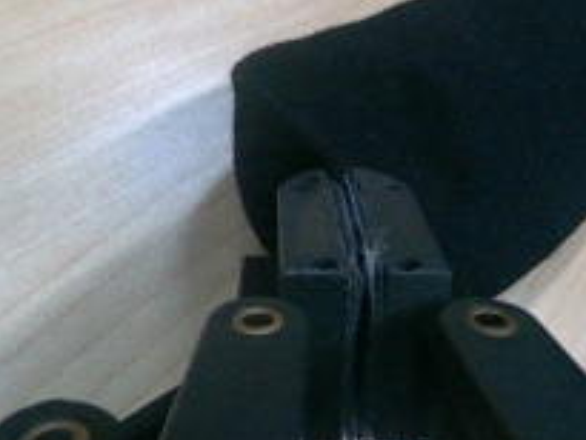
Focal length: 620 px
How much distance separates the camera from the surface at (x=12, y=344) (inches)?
Close to 4.8 in.
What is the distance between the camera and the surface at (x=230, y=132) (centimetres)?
15.9 cm or so.
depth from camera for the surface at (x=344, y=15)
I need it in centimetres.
The depth is 19.1 cm.
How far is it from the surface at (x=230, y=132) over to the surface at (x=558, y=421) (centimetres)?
They're about 11.5 cm apart.
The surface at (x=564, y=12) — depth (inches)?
The surface at (x=564, y=12) sits about 8.6 in away.
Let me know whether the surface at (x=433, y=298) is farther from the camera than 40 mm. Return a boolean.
True
